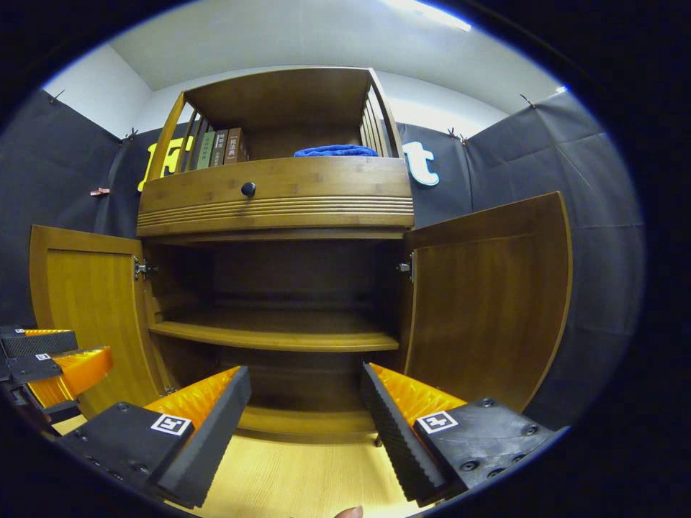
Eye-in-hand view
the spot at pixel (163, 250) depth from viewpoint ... 5 inches.
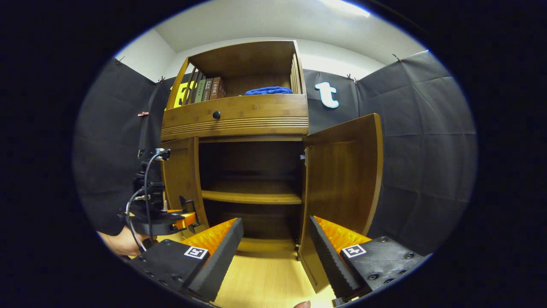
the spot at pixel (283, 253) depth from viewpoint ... 6 inches.
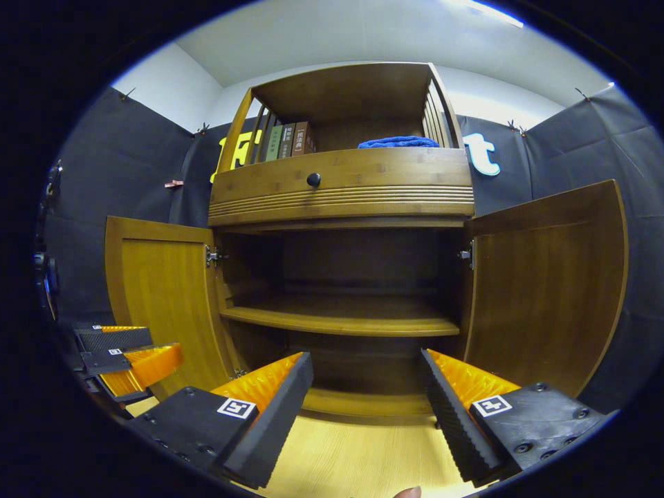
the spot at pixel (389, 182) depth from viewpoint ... 4 inches.
